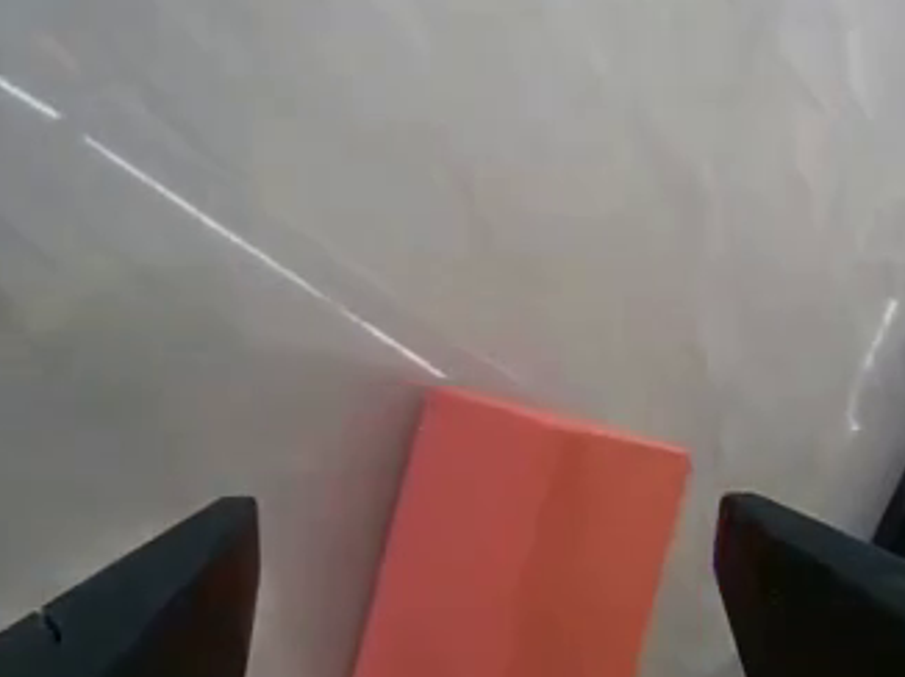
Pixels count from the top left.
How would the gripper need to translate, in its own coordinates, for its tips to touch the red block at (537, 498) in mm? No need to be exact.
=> 4 millimeters to the right, 0 millimeters up and 11 millimeters forward.
